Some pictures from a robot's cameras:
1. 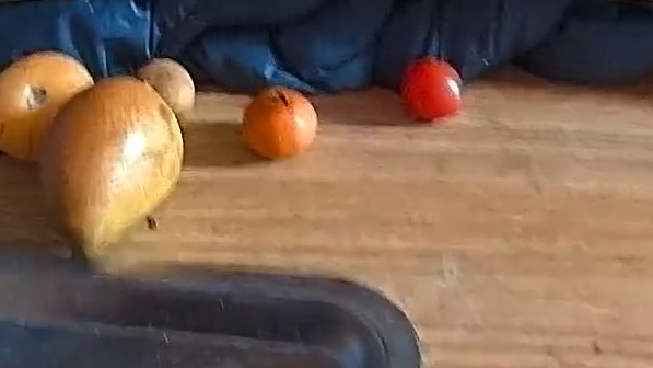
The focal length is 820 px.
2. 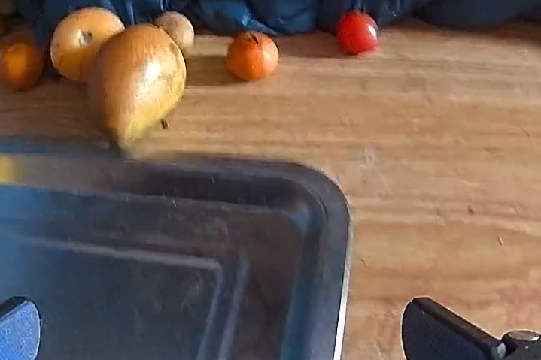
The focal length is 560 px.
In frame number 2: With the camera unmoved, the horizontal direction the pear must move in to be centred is right.
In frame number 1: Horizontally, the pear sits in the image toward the left.
